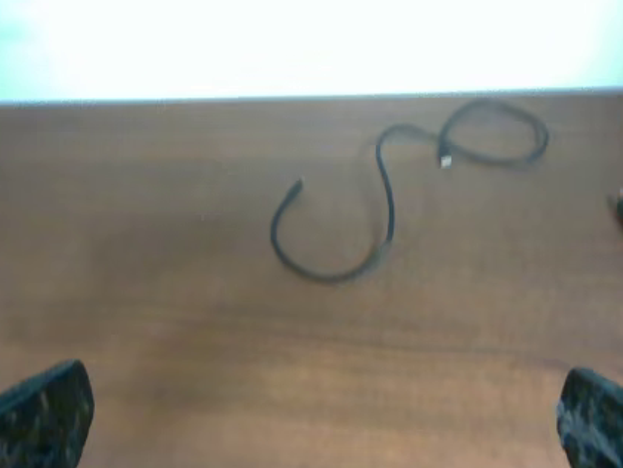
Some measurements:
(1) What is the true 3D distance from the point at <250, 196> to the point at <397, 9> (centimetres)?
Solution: It's about 30.5 centimeters.
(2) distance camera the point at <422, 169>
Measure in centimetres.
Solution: 58.6 centimeters from the camera.
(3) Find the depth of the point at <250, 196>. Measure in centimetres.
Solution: The point at <250, 196> sits about 59.5 centimeters away.
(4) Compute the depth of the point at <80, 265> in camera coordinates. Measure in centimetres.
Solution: I'd say 55.8 centimeters.
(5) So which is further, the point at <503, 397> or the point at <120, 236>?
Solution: the point at <120, 236>
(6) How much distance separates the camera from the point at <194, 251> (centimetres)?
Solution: Maybe 55.0 centimeters.
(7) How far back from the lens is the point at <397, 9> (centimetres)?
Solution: Its depth is about 60.5 centimeters.
